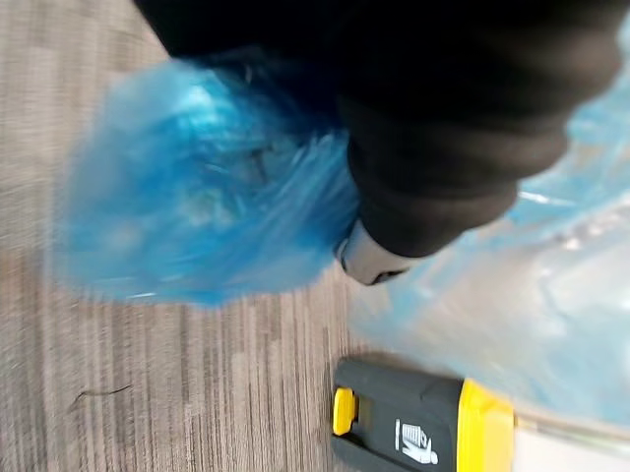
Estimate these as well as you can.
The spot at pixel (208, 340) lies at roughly 632 millimeters from the camera.
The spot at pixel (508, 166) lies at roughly 57 millimeters from the camera.
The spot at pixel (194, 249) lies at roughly 104 millimeters from the camera.
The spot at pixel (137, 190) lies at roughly 90 millimeters from the camera.
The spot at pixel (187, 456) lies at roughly 588 millimeters from the camera.
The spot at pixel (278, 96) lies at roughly 74 millimeters from the camera.
